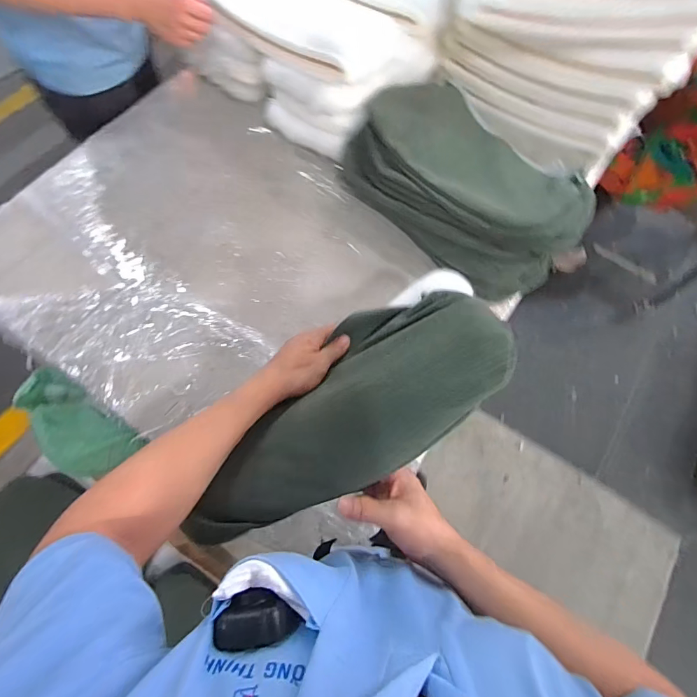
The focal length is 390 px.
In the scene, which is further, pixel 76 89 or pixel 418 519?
pixel 76 89

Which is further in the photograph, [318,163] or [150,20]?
[318,163]

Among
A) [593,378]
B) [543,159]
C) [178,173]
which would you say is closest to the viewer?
[178,173]

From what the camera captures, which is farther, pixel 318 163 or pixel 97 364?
pixel 318 163

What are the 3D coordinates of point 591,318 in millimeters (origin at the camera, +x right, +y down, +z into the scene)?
(1053, -132, 1709)

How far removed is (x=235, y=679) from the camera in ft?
0.756

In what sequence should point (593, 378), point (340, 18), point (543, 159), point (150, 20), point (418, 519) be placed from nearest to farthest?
1. point (418, 519)
2. point (150, 20)
3. point (340, 18)
4. point (543, 159)
5. point (593, 378)

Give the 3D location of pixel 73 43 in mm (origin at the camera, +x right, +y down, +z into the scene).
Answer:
(-570, -632, 817)

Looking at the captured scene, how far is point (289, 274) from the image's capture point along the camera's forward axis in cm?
82.6

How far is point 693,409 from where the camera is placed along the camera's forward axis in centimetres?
149.9

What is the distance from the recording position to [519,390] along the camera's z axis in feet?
5.334

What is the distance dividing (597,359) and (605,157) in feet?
3.005

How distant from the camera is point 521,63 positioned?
2.972 ft

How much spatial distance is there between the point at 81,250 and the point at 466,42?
3.189 ft

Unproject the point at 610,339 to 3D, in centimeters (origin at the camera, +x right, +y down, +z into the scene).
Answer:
(110.2, -4.0, 165.9)

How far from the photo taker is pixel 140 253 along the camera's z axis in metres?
0.817

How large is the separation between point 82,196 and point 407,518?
95.3 cm

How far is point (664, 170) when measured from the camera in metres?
1.305

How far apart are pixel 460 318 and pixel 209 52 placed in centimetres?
93.0

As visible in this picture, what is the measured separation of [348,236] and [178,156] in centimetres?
43.8

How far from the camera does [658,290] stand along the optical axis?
175.4 cm

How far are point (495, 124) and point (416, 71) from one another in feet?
0.990

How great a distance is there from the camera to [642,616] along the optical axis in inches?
52.31
